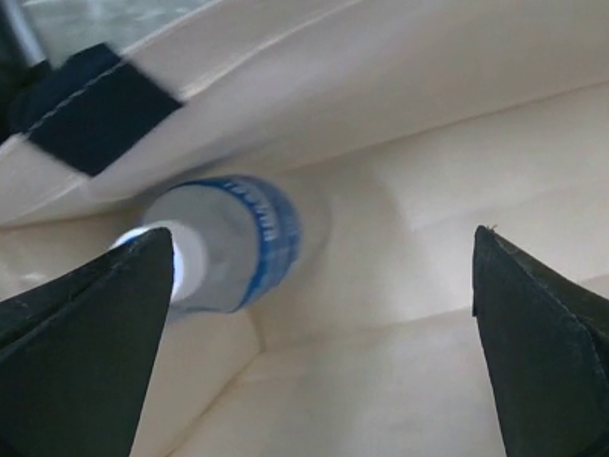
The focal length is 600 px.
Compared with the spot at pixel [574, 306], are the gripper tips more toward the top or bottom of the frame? The gripper tips are closer to the top edge than the spot at pixel [574, 306].
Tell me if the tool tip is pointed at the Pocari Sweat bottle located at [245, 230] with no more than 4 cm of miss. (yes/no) no
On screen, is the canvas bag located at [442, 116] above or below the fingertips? The canvas bag located at [442, 116] appears above the fingertips in the camera image.
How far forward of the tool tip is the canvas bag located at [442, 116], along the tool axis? About 18 cm along the axis.
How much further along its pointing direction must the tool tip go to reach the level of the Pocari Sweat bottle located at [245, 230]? Approximately 6 cm.
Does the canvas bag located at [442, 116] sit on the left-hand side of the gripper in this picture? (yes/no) no
